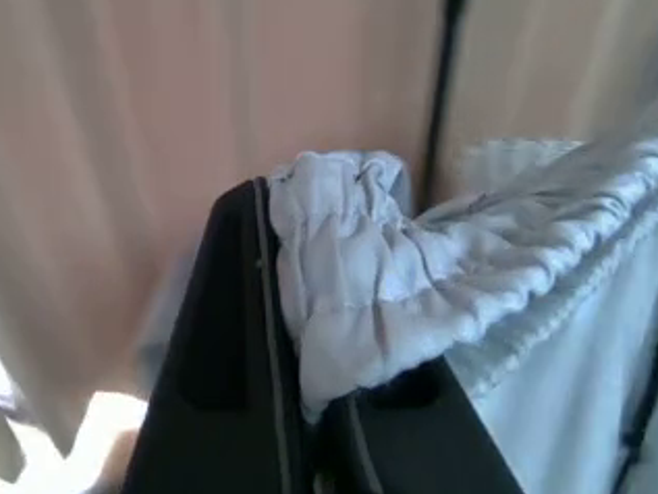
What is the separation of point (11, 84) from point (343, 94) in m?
0.47

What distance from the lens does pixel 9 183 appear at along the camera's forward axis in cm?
75.3

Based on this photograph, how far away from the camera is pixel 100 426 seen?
1.12 metres

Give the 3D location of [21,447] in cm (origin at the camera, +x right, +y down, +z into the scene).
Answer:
(-48.7, 31.8, 101.4)

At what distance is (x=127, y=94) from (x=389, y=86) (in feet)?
1.36

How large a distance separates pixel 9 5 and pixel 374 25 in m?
0.49

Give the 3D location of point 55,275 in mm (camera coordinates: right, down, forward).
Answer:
(-372, 38, 872)

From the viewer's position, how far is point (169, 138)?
0.85 m

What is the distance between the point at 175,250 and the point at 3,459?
0.43 metres

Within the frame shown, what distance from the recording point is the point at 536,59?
120.2cm

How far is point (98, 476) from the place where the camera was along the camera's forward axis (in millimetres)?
1084

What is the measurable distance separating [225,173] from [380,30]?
292 millimetres

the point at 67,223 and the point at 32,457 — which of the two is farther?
the point at 32,457

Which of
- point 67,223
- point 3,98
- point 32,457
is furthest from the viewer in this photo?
point 32,457

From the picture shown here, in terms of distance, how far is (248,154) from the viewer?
0.94 m

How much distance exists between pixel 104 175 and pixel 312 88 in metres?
0.32

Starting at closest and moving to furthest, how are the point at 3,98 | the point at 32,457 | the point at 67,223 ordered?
the point at 3,98
the point at 67,223
the point at 32,457

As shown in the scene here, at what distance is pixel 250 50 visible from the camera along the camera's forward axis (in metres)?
0.85

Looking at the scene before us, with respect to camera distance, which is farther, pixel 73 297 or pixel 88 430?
pixel 88 430

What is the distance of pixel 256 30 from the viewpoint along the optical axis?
839 mm

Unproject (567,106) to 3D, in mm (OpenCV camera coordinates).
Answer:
(435, -263, 1325)

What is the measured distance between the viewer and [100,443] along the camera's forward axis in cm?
112.0
